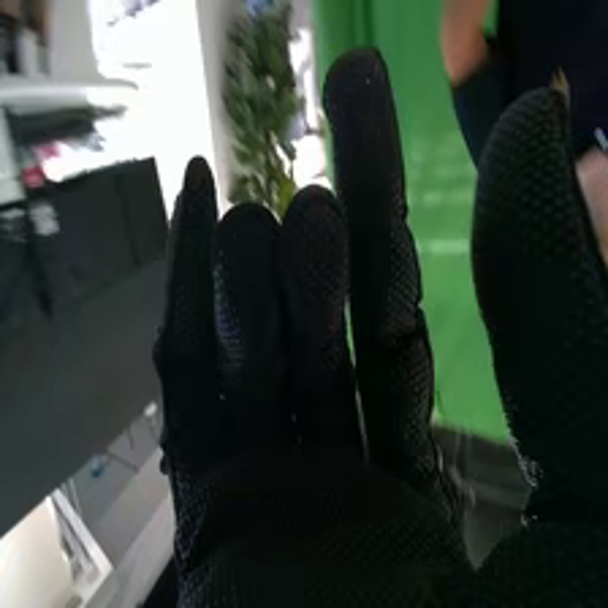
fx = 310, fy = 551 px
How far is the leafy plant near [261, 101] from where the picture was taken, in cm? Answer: 247.8 centimeters
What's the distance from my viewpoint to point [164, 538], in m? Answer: 2.785 meters
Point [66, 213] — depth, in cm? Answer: 63.4 centimeters
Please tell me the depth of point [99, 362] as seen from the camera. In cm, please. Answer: 69.3 centimeters
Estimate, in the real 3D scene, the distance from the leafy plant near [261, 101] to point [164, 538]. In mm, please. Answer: 2350 millimeters
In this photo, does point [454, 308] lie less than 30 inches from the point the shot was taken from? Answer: no
